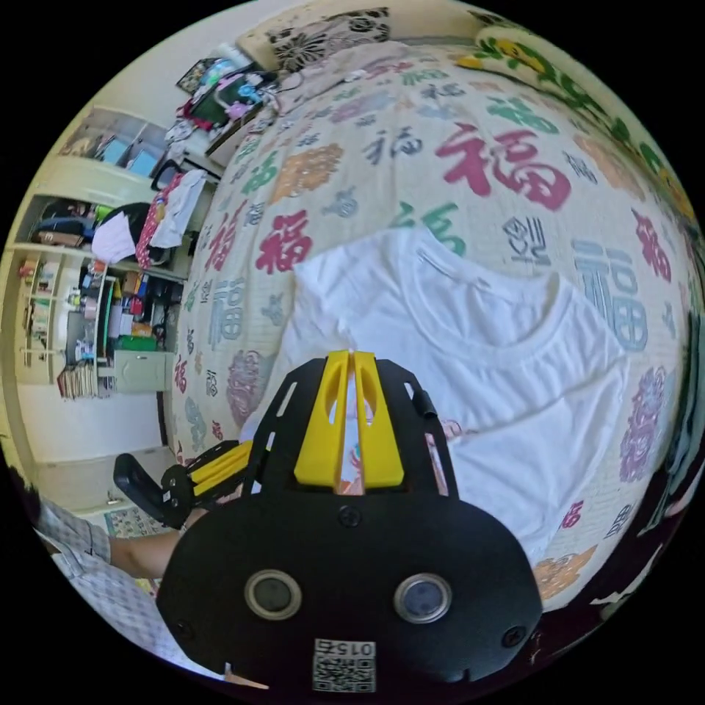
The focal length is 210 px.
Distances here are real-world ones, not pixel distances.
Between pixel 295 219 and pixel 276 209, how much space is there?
7.9 cm

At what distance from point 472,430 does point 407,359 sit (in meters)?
0.110

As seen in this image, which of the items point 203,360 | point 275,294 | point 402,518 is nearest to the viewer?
point 402,518

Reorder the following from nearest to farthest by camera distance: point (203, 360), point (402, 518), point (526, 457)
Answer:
point (402, 518) → point (526, 457) → point (203, 360)

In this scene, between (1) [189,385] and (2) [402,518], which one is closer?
(2) [402,518]

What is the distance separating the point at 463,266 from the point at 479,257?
24mm

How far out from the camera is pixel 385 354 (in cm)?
24.2

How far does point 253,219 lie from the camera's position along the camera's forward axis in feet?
1.237

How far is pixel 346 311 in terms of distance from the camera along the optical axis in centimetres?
26.8

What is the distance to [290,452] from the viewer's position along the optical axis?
6.5 centimetres

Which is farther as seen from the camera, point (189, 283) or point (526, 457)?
point (189, 283)

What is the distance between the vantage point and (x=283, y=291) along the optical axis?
0.322 meters

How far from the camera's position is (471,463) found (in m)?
0.194

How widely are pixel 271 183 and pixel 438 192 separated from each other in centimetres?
40.1

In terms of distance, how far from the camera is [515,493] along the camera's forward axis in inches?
6.53

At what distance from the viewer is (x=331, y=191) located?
0.287m

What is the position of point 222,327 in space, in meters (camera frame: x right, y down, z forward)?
(-0.299, -0.070, 0.406)

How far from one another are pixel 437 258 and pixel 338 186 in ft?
0.741

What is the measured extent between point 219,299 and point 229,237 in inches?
6.94

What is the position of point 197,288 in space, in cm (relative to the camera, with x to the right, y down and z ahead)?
(-47.9, -21.0, 49.7)

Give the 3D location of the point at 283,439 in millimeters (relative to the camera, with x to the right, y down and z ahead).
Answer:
(-26, 30, 69)

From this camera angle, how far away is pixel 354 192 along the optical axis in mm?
267

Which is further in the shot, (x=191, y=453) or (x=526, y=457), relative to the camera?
(x=191, y=453)
